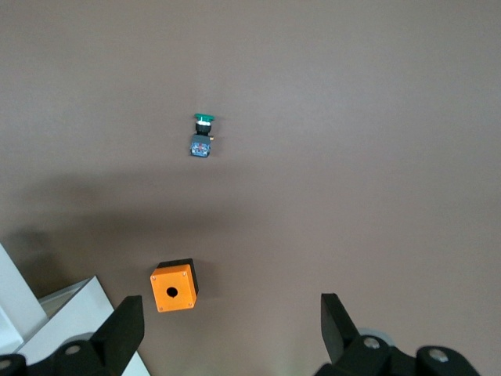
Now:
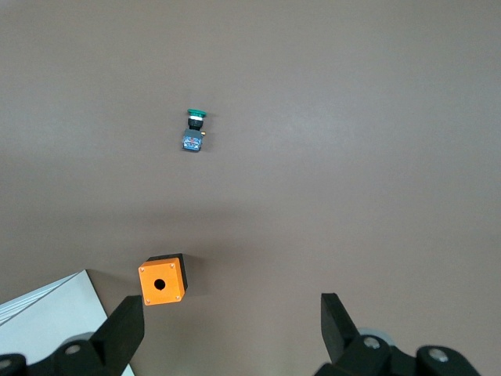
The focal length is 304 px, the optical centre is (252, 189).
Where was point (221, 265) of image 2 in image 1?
[231, 269]
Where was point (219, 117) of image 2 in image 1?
[228, 120]
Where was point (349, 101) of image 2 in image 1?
[363, 103]
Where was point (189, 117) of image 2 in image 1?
[197, 122]
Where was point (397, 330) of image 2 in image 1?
[403, 327]
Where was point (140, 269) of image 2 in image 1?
[152, 277]
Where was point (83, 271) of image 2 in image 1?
[93, 278]
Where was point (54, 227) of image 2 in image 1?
[61, 234]
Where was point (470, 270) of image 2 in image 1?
[477, 270]
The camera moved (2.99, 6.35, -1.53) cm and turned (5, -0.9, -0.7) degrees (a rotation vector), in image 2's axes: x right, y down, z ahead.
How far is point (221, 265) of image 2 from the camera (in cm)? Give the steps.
Same point in image 1: (231, 269)
Lens distortion: small
Corrected for the turn = (231, 269) rotated by (-5, 0.9, 0.7) degrees = (234, 298)
Parallax in y = 298 − 265 = 33 px
Pixels from centre = 298 − 189 = 109 px
Depth = (focal length × move down − pixels from centre × move ahead) / parallax = (304 × 6.35 − 109 × (-1.53)) / 33 = (1930.4 − (-166.77)) / 33 = 2097.17 / 33 = 63.6 cm
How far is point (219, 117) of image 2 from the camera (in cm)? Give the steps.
Same point in image 1: (228, 120)
Lens distortion: small
Corrected for the turn = (228, 120) rotated by (-5, 0.9, 0.7) degrees = (234, 147)
Parallax in y = 147 − 117 = 30 px
Pixels from centre = 147 − 189 = -42 px
Depth = (focal length × move down − pixels from centre × move ahead) / parallax = (304 × 6.35 − (-42) × (-1.53)) / 30 = (1930.4 − 64.26) / 30 = 1866.14 / 30 = 62.2 cm
